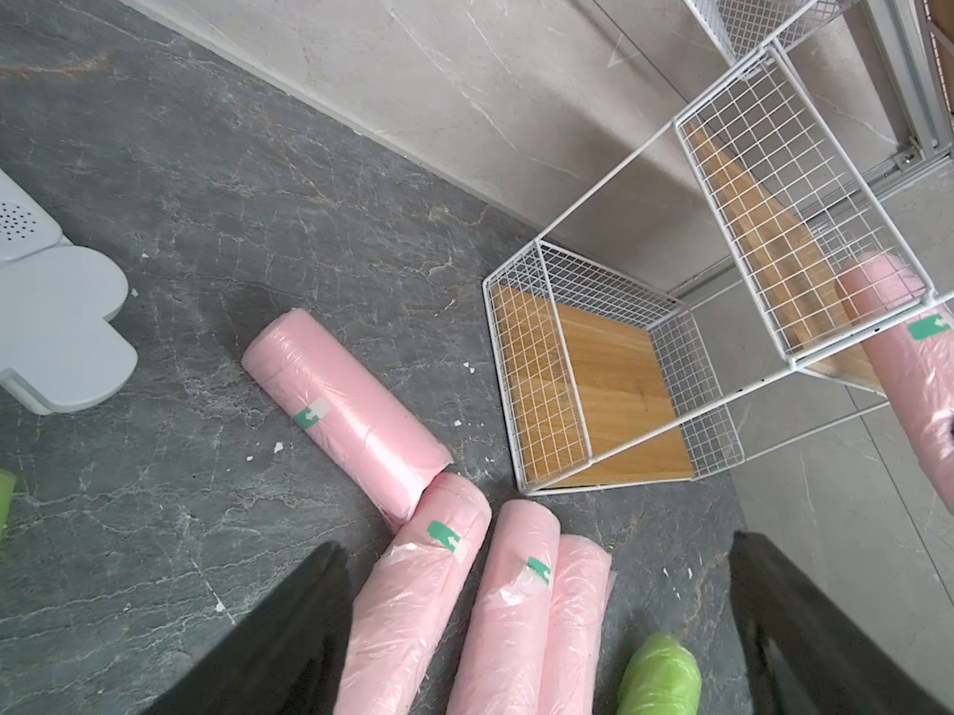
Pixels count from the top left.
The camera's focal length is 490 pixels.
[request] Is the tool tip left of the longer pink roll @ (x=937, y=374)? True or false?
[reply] true
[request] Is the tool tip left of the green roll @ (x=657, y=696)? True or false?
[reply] true
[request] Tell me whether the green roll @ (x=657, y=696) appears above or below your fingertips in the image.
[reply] The green roll @ (x=657, y=696) appears below the fingertips in the image.
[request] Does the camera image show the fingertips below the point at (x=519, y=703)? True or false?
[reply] False.
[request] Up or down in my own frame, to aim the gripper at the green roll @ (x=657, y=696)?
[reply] Move down.
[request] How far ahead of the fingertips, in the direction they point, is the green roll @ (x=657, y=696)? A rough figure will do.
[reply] About 13 cm along the axis.
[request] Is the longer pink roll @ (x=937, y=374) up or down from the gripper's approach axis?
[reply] You'd move down.
